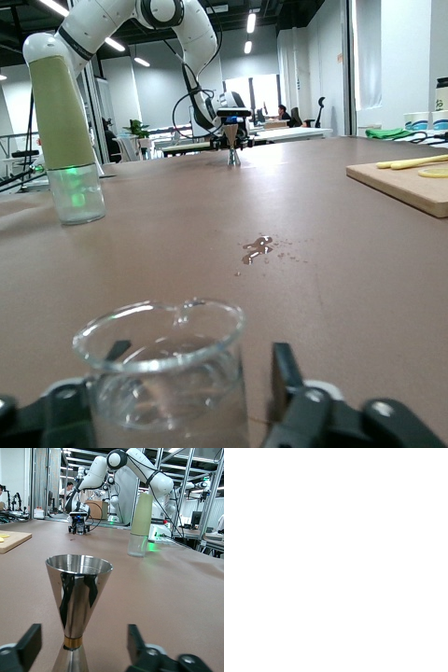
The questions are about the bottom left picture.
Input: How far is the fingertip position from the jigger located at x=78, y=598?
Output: 0.063 m
